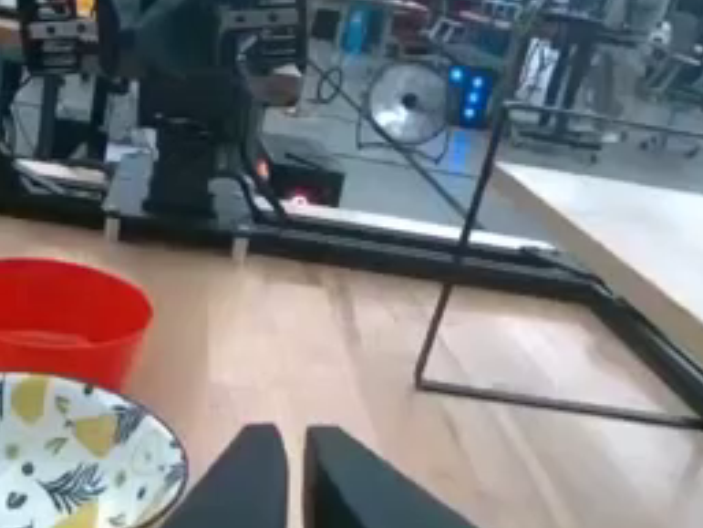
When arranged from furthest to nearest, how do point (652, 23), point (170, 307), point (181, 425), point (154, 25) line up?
1. point (652, 23)
2. point (170, 307)
3. point (154, 25)
4. point (181, 425)

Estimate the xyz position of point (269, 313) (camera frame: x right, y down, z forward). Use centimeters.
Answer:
(-6.0, 3.6, 63.6)

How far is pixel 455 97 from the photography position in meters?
4.78

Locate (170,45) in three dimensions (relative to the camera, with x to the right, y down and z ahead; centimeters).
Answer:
(-10.9, -13.0, 53.2)

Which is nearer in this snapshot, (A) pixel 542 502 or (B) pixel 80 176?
(A) pixel 542 502

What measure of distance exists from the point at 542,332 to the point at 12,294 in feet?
1.36

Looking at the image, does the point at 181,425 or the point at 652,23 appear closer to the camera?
the point at 181,425

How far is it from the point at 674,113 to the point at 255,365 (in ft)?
14.76

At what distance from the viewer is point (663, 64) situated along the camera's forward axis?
4.66m

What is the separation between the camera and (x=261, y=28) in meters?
0.55

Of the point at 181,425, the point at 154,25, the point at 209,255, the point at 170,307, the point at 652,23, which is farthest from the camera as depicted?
the point at 652,23

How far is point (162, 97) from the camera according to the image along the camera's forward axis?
659mm

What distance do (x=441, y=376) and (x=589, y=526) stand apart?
6.22 inches

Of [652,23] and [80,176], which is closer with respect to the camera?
[80,176]

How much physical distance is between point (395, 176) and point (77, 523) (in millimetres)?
4275

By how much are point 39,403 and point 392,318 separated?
1.199 feet

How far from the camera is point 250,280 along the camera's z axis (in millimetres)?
690

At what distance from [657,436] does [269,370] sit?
249 millimetres

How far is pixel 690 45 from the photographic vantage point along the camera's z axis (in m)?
4.60

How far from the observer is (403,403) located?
0.56 meters

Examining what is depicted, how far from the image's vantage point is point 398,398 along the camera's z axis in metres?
0.56

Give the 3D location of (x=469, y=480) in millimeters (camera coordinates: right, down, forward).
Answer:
(61, 116, 483)

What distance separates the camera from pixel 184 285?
65.1 cm
